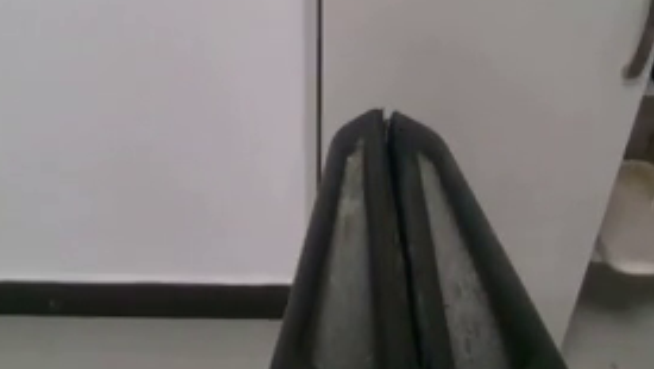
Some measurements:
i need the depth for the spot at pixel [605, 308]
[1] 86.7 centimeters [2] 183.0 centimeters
1
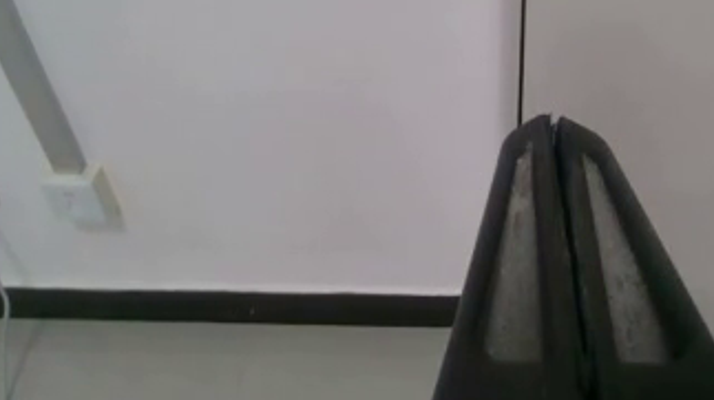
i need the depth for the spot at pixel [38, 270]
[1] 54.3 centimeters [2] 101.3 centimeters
2
